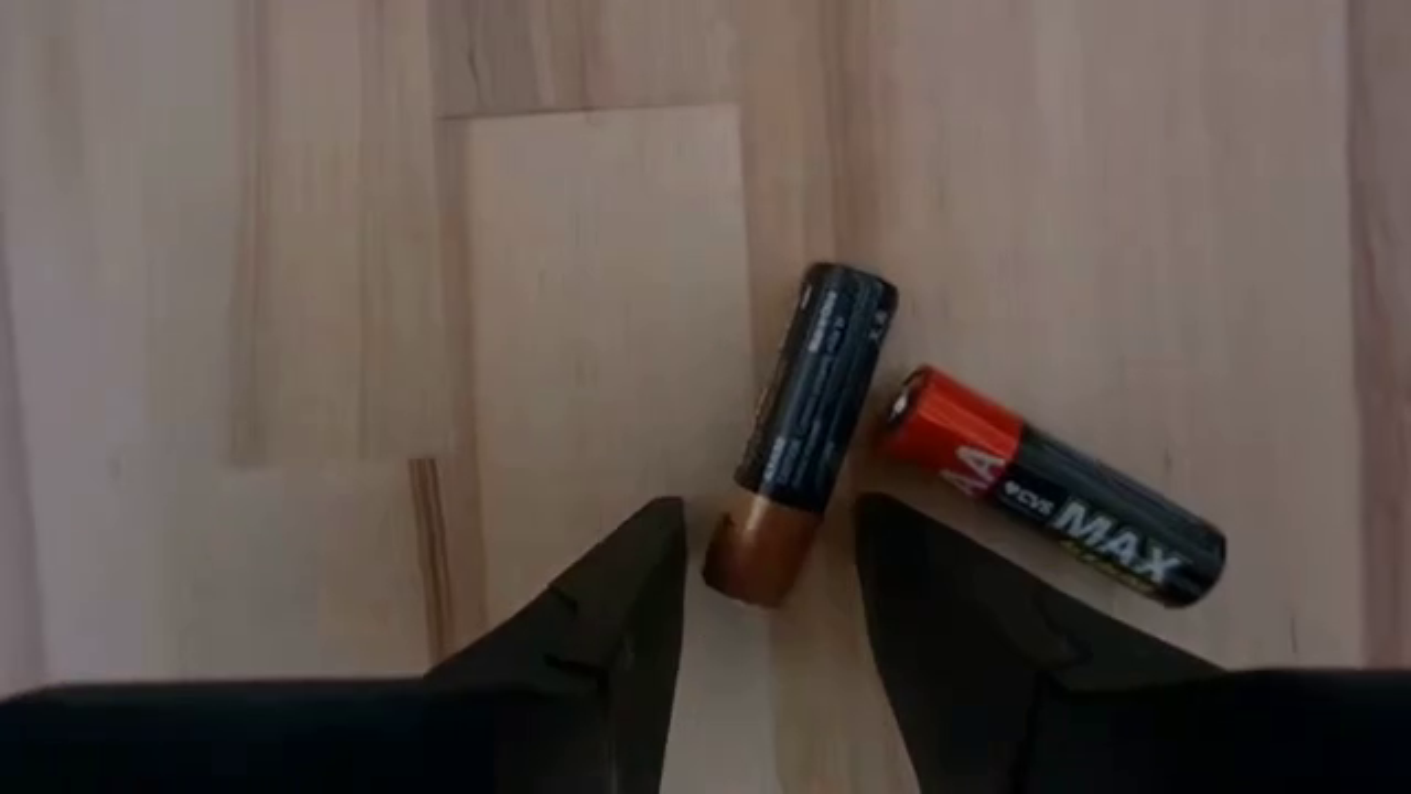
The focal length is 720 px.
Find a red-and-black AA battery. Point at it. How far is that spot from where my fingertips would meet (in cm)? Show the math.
Where the fingertips would meet: at (776, 528), depth ≈ 11.0 cm
Red-and-black AA battery: at (1114, 521), depth ≈ 9.7 cm
Forward = object depth − fingertip depth = 9.7 − 11.0 = -1.3 cm
Right of the fingertips ≈ 4.5 cm
Down from the fingertips ≈ -0.3 cm
Straight-line distance = √(forward² + right² + down²) = √((-1.3)² + 4.5² + (-0.3)²) = 4.7 cm
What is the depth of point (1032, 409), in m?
0.109
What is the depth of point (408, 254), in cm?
10.9
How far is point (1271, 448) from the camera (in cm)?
10.9
